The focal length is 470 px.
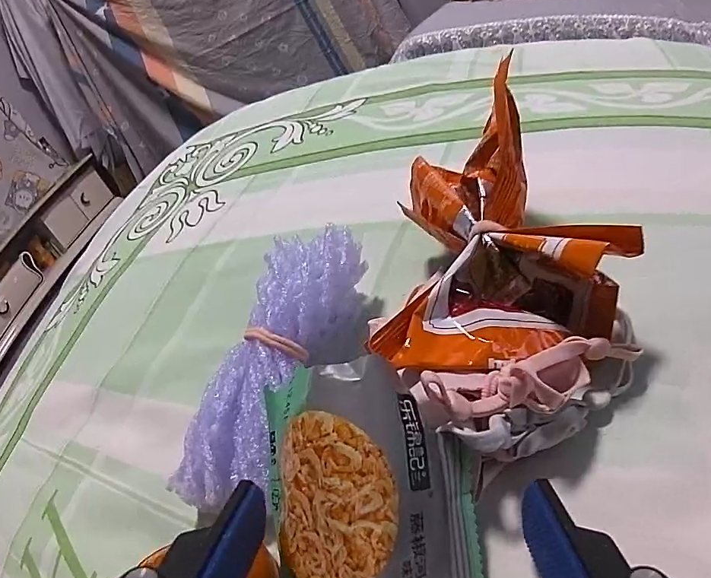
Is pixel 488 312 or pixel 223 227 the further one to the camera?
pixel 223 227

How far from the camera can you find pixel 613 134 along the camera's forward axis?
24.0 cm

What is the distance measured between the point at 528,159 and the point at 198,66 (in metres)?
2.06

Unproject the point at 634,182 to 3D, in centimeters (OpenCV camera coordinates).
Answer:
(13.8, -5.9, 20.3)

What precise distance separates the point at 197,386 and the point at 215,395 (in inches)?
2.60

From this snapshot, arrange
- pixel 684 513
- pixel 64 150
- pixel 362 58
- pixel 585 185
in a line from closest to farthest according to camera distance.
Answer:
pixel 684 513 < pixel 585 185 < pixel 362 58 < pixel 64 150

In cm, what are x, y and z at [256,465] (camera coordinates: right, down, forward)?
(-3.4, 5.8, 14.7)

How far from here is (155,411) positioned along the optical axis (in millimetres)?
228

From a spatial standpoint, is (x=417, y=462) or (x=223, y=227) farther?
(x=223, y=227)

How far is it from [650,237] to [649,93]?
16.4 centimetres

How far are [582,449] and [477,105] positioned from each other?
27.8 cm

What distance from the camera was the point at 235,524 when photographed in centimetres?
9.0

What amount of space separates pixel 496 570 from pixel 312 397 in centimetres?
7.3

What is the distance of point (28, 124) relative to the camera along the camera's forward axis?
228.1 cm

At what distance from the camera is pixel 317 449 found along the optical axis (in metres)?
0.11

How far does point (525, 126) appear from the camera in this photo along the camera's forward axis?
0.927 feet

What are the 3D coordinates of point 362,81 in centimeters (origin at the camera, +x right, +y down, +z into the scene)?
(0.3, -21.6, 45.2)

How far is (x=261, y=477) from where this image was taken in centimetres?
14.5

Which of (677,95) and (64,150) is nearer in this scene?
(677,95)

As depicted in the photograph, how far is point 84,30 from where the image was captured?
1.88 meters

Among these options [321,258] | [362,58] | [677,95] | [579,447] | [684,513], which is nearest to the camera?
[684,513]

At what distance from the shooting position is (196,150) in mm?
514

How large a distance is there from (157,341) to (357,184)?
16.2cm
